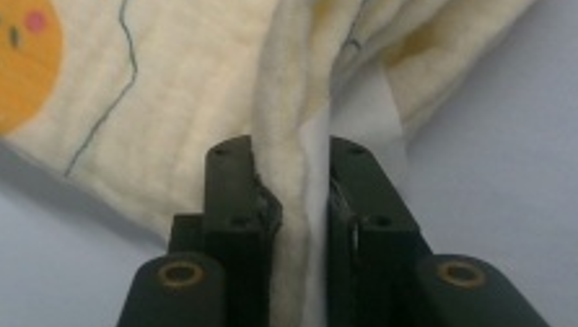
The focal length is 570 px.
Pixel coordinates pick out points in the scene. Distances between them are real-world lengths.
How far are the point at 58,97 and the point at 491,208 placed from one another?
10.0 cm

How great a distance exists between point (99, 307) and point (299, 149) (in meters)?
0.073

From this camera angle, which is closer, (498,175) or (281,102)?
(281,102)

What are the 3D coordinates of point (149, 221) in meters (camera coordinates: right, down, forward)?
(-0.028, 0.012, 0.111)

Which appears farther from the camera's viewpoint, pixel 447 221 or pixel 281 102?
pixel 447 221

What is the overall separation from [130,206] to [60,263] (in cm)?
3.8

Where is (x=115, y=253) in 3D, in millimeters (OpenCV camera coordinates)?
(-42, 21, 132)

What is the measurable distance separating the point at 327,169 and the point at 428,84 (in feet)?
0.134

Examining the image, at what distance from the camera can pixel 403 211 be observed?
0.079 m

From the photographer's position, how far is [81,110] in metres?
0.121

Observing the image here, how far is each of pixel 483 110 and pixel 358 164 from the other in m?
0.043

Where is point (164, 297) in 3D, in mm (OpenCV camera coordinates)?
(-14, 15, 64)

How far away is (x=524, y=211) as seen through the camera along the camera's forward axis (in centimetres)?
12.8

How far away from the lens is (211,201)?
0.267 feet

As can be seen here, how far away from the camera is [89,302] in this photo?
13.1 cm

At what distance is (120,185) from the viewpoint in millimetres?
112

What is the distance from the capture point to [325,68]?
92 mm

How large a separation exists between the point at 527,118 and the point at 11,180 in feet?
0.428

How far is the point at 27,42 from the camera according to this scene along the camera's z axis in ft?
0.435

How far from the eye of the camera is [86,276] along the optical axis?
13.4 centimetres
